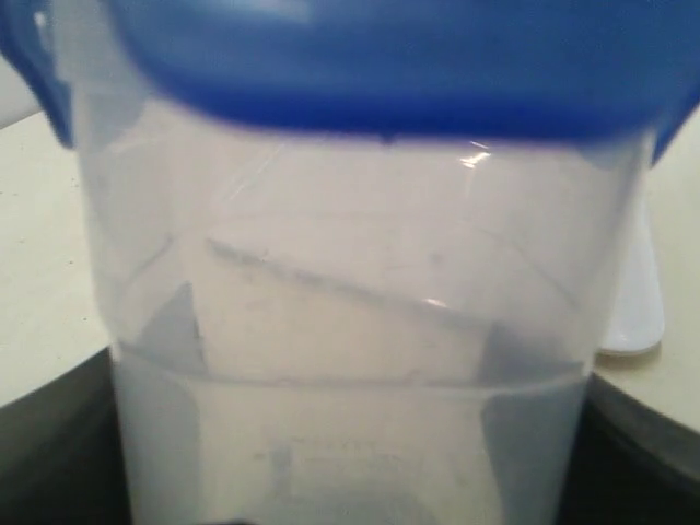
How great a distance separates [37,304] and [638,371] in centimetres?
28.4

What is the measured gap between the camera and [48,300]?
0.270m

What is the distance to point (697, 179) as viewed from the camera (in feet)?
1.315

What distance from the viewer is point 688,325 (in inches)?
10.63

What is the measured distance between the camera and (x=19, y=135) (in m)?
0.424

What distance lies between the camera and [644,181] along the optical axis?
0.392m

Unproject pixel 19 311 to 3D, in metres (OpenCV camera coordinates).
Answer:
(-0.158, 0.035, 0.262)

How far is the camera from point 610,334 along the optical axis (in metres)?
0.260

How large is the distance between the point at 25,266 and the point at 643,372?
1.021 feet

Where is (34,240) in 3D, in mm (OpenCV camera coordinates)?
(-179, 1, 311)

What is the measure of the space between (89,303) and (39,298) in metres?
0.026

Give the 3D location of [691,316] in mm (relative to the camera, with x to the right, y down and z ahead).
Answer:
(174, 40, 276)

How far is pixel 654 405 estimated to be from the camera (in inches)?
8.98

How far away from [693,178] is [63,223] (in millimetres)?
434

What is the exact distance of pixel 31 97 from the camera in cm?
45.6

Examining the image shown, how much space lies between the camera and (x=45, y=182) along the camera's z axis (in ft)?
1.198

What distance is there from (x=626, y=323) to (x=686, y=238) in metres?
0.106
